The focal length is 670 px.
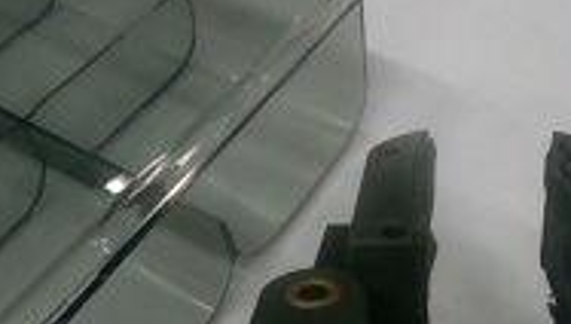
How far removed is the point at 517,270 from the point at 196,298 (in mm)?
75

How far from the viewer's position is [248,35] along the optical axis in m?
0.199

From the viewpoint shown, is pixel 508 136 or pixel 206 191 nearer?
pixel 206 191

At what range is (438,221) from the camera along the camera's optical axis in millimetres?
168

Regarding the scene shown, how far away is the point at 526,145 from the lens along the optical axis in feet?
0.586

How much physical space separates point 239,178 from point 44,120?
6.3 centimetres

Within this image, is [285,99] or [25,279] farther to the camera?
[25,279]

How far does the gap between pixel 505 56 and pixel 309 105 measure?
0.256 ft

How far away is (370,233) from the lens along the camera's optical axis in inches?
3.07

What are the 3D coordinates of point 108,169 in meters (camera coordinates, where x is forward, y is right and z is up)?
(0.184, -0.044, -0.002)

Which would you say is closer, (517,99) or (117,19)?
(517,99)

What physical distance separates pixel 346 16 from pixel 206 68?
6.8 centimetres

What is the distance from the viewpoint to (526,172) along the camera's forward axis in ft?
0.566

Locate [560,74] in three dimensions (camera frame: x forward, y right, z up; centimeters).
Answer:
(19.3, 8.4, 2.7)

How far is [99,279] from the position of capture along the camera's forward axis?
0.390 ft

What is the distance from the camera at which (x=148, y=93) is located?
8.16 inches

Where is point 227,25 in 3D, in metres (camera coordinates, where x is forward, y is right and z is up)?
(0.201, -0.016, 0.040)

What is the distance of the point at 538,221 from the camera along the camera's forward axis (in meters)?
0.163

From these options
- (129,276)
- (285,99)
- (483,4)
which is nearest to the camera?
(129,276)

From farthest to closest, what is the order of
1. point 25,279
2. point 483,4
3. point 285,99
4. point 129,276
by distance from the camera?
1. point 483,4
2. point 25,279
3. point 285,99
4. point 129,276

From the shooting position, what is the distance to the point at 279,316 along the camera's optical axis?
7.1 cm

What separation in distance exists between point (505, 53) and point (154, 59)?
10.6 centimetres

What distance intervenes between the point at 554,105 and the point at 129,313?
12.9 centimetres
